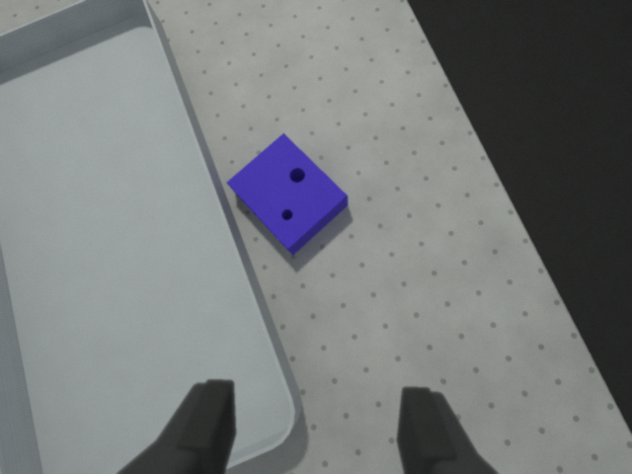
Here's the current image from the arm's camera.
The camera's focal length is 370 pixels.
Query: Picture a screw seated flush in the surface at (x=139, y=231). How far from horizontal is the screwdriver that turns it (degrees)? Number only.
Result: 90
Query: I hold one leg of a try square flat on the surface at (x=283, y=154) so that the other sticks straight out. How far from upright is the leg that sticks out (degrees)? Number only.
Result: 0
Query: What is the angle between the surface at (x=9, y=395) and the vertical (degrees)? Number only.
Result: 0
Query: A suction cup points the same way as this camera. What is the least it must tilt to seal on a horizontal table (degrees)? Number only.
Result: 15
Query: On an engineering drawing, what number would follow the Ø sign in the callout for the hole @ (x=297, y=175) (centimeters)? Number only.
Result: 1
